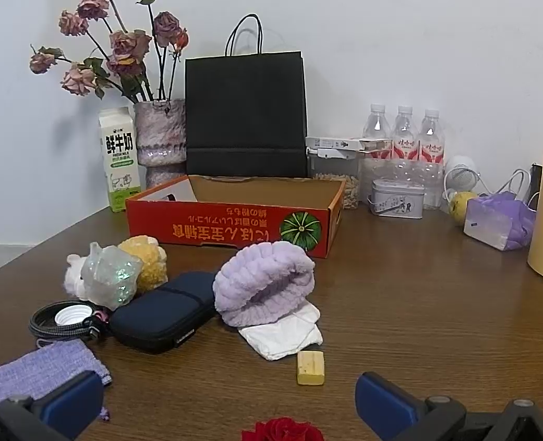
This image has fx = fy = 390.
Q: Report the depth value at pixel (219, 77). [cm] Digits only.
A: 76.6
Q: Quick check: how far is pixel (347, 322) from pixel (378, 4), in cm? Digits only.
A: 73.3
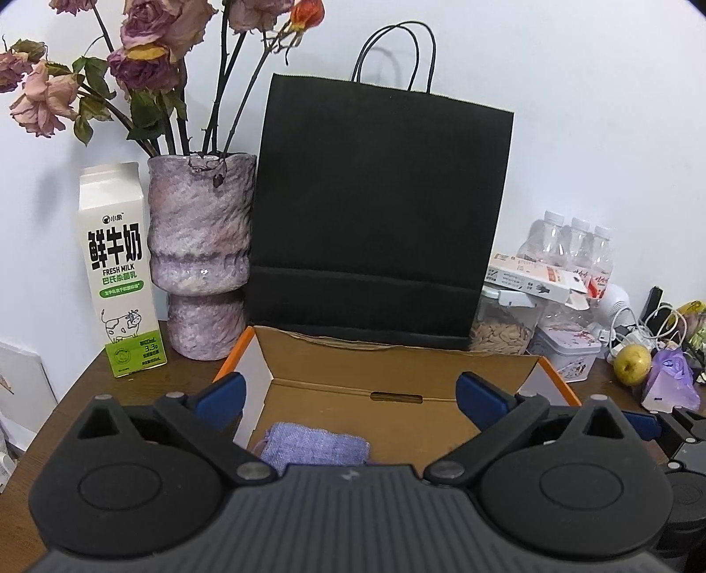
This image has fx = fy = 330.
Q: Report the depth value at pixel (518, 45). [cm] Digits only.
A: 33.3
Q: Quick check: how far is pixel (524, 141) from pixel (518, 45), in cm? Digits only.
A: 15.6
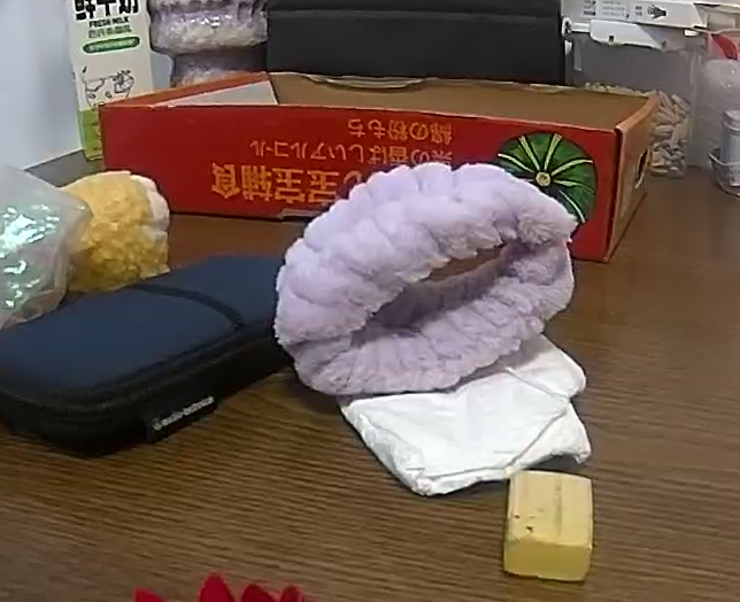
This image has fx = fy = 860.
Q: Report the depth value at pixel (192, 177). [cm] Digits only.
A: 51.8
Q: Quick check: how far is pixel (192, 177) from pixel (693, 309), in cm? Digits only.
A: 30.3
